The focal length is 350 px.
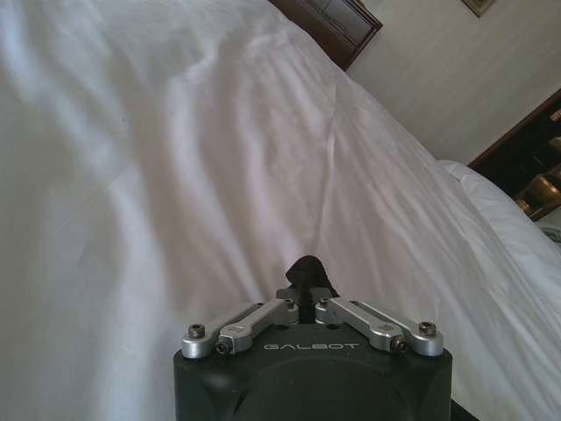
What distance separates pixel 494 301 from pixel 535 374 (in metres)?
0.117

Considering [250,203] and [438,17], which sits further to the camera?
[438,17]

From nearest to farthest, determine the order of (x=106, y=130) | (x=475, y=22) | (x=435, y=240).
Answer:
(x=106, y=130)
(x=435, y=240)
(x=475, y=22)

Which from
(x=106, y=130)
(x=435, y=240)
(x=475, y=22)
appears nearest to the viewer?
(x=106, y=130)

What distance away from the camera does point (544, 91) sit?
2.980 meters

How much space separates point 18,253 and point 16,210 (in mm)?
22

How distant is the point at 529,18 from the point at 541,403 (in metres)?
3.369

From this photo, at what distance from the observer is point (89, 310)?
0.151 m

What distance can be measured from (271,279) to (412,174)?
612 millimetres

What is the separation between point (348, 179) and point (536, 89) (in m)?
3.447

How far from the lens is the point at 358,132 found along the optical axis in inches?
28.08

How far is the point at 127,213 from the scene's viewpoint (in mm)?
197

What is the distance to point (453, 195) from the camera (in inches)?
36.69

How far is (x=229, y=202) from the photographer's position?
0.273 metres

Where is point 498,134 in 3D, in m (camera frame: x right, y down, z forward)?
(2.022, -0.754, 3.212)

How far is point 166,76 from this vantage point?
34.1 centimetres

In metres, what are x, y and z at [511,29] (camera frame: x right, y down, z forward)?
(1.863, -1.511, 2.789)

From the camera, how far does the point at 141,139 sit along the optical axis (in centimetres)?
25.0

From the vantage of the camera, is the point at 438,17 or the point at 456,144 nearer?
the point at 438,17

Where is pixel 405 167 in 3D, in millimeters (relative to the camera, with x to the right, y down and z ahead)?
(273, -105, 767)

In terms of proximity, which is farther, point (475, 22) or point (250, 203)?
point (475, 22)

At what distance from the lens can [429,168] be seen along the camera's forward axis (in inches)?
39.43

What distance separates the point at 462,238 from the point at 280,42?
2.009ft
